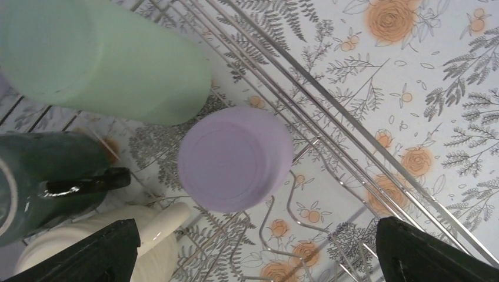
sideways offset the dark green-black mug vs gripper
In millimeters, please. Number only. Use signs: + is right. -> -153
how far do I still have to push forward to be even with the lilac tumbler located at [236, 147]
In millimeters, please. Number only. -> 48
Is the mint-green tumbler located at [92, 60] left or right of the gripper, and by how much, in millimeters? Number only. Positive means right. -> -77
